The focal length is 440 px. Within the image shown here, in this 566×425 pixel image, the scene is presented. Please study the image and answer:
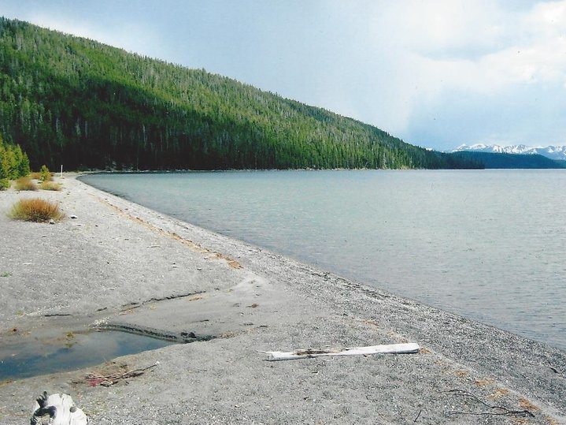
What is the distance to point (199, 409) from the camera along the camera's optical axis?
22.4ft

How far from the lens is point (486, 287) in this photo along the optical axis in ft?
57.1

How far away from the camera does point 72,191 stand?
49518mm

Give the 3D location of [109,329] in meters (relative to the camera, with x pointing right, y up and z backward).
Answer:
(-4.13, -2.80, -10.62)

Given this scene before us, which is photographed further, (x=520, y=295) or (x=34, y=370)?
(x=520, y=295)

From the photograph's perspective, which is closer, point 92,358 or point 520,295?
point 92,358

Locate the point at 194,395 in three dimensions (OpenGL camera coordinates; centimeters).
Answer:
(-145, -301, -731)

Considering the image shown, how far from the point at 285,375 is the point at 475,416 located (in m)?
3.23

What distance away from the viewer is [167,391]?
24.4 ft

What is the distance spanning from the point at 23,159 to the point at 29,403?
69518mm

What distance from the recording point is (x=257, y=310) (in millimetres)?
12300

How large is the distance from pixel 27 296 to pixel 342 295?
932 centimetres

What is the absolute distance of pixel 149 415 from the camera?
21.6ft

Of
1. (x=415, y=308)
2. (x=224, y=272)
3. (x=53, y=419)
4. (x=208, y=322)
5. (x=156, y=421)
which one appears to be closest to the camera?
(x=53, y=419)

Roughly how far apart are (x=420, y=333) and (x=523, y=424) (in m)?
4.57

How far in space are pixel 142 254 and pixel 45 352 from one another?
362 inches

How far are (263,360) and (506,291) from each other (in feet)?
39.4

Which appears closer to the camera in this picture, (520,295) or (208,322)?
(208,322)

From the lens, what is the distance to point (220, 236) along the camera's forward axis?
89.6ft

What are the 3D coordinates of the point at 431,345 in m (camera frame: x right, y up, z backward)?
(3.53, -3.16, -10.44)

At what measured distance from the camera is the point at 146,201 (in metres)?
53.1

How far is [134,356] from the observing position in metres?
9.01

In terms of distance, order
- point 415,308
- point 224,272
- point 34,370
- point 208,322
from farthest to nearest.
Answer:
point 224,272
point 415,308
point 208,322
point 34,370
